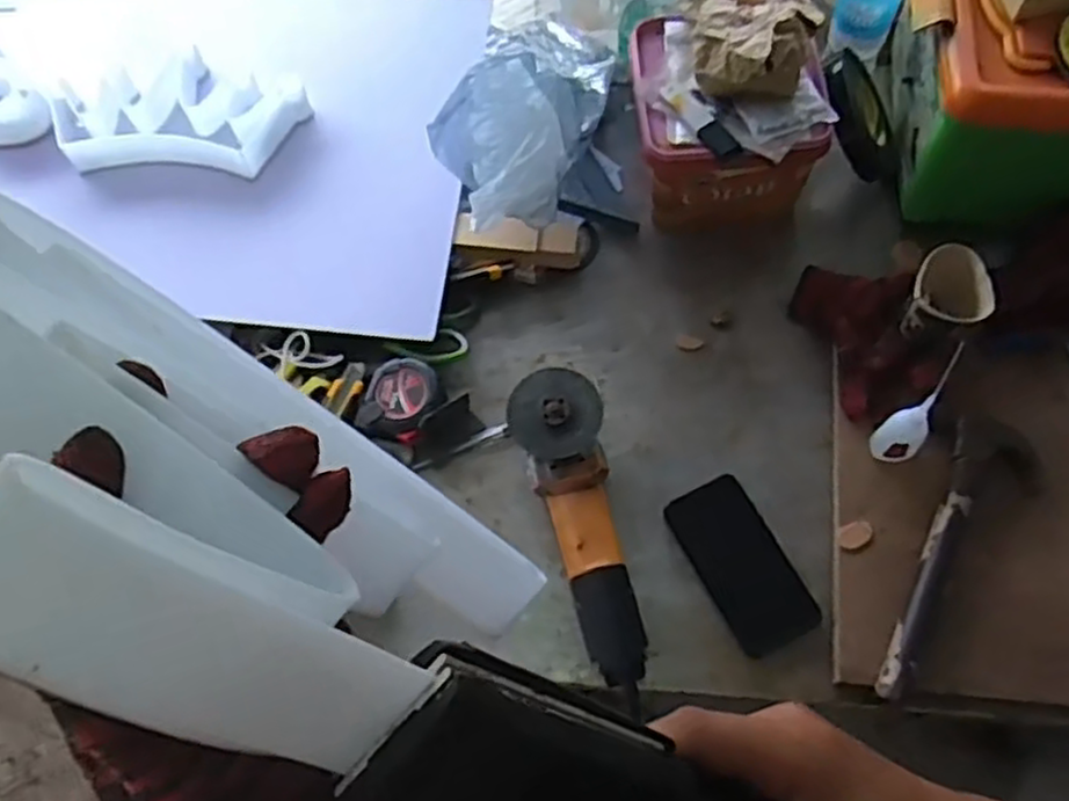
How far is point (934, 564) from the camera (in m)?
0.758
